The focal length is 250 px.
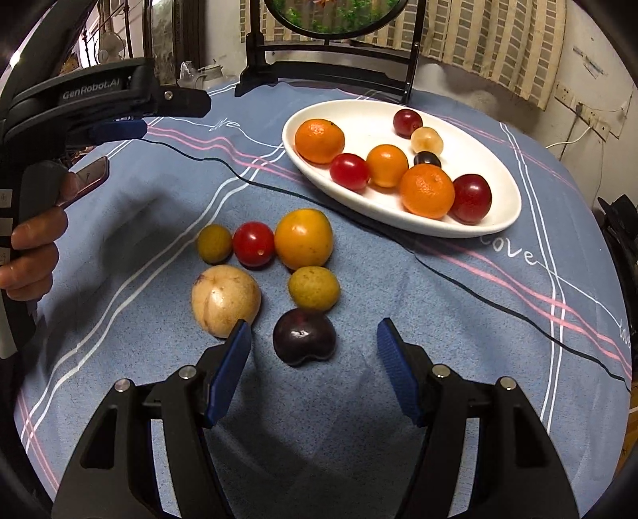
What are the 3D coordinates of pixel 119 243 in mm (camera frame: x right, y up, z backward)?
(-174, 16, -165)

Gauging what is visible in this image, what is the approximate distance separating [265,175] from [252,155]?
0.164 feet

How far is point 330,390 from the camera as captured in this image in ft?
0.37

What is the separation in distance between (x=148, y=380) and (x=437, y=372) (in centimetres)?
14.6

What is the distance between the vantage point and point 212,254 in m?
0.15

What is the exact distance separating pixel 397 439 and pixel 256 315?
102mm

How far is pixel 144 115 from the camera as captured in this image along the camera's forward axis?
8.6cm

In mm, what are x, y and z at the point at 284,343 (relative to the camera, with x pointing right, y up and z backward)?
(-15, -39, -111)

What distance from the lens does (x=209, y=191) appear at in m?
0.20

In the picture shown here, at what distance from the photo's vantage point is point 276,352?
11.6cm

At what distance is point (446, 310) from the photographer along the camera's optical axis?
0.432 feet

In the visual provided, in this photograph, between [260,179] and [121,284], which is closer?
[121,284]

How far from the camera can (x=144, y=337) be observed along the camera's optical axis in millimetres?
121

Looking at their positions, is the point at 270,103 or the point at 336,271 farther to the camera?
the point at 270,103

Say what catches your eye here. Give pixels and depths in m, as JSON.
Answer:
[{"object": "orange", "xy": [303, 238], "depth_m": 0.136}, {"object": "pale yellow fruit", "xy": [226, 300], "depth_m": 0.116}, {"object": "dark plum", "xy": [305, 337], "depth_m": 0.109}, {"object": "white oval plate", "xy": [471, 230], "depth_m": 0.137}, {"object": "red tomato", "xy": [253, 244], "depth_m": 0.144}]

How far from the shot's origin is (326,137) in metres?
0.19

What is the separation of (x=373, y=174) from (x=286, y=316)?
135 millimetres
